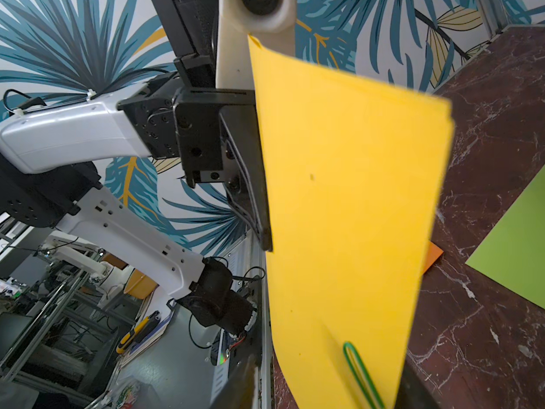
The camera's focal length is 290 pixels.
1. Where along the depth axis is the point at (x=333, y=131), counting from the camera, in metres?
About 0.057 metres
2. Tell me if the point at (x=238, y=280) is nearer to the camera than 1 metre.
Yes
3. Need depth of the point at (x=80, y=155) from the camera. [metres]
About 0.350 metres
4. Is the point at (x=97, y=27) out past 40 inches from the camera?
No
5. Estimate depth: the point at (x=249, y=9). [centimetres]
About 14.8 centimetres
